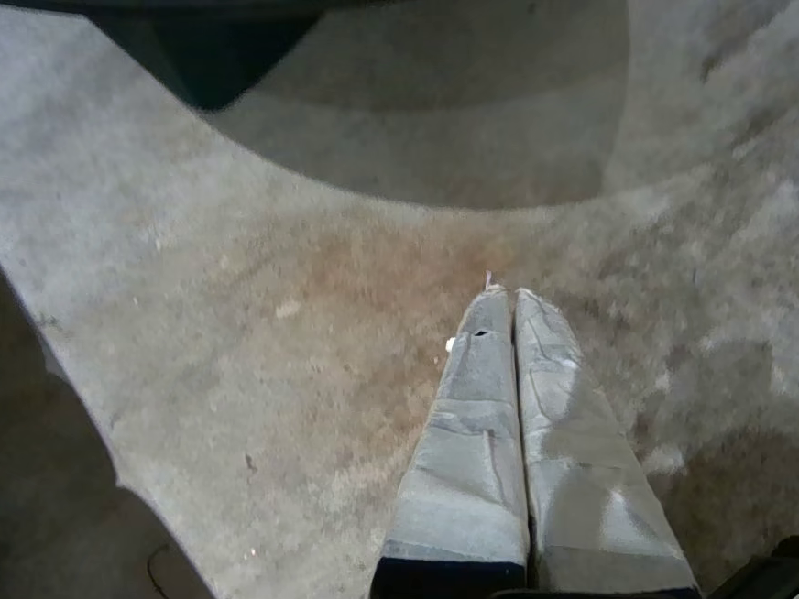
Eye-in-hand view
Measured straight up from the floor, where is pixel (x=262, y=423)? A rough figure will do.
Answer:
0 inches.
